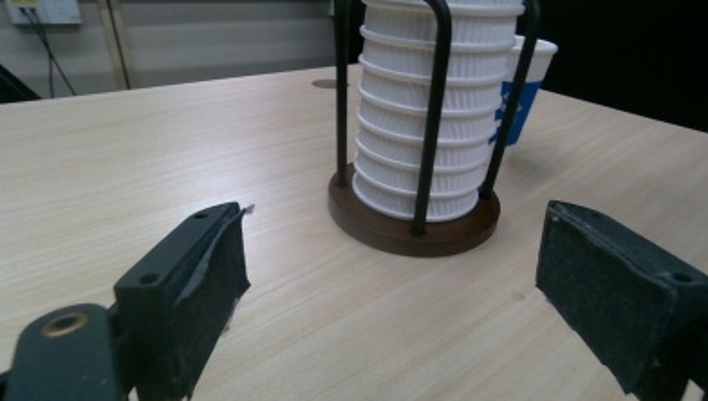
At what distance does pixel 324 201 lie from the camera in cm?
25.4

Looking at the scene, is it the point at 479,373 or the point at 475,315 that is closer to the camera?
the point at 479,373

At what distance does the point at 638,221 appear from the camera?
25.2cm

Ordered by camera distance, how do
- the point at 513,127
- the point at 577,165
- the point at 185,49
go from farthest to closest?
the point at 185,49, the point at 577,165, the point at 513,127

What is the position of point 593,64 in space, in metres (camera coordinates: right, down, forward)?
(0.439, -0.250, 0.712)

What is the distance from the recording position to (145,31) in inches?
54.96

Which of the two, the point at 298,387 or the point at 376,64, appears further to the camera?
the point at 376,64

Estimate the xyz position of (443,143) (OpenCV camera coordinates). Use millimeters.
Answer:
(44, -28, 192)

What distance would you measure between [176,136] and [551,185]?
1.004 feet

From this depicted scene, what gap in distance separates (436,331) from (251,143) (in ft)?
0.741

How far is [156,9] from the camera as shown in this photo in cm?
138.9

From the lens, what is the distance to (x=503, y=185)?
0.940ft

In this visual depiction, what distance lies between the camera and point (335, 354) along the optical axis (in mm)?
154

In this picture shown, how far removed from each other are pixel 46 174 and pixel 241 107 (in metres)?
0.185

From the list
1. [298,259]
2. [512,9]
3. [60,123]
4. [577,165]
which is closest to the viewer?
[512,9]

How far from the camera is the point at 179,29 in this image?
1.464 m

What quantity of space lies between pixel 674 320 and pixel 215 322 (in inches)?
3.30

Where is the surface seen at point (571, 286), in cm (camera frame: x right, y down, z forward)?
(4.7, 1.9, 8.4)

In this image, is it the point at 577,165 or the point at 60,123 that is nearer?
the point at 577,165

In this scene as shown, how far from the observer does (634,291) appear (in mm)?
66

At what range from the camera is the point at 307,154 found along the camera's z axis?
31.4cm

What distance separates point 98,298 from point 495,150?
0.713ft

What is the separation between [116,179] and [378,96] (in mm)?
190
